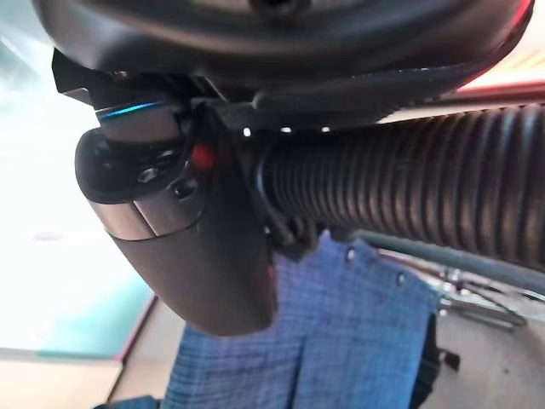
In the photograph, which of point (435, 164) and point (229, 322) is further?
point (229, 322)

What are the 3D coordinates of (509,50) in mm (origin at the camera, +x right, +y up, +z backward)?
(44, 30, -47)

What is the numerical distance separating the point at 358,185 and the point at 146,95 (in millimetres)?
52

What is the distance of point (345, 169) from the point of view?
6.6 cm

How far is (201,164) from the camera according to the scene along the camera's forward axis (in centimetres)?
6.1

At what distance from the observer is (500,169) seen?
0.154 feet

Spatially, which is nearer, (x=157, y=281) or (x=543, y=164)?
(x=543, y=164)

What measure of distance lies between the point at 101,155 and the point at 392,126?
0.069 m

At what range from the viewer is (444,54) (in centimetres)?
4.8

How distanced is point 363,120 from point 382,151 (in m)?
0.011

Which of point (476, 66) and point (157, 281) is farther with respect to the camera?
point (157, 281)

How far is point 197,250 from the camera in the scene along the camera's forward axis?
2.70 inches

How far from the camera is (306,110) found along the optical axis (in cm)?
6.1

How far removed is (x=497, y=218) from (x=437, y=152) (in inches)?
0.68

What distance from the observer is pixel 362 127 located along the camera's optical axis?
7.0 centimetres

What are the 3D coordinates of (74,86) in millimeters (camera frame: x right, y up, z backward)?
(-42, 27, -54)

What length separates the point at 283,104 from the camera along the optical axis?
5.6 cm

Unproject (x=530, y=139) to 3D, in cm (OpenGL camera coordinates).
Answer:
(4.5, 1.3, -4.5)

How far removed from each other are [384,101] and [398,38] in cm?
1.4

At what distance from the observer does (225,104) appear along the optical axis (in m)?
0.063

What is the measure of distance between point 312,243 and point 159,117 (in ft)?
0.212
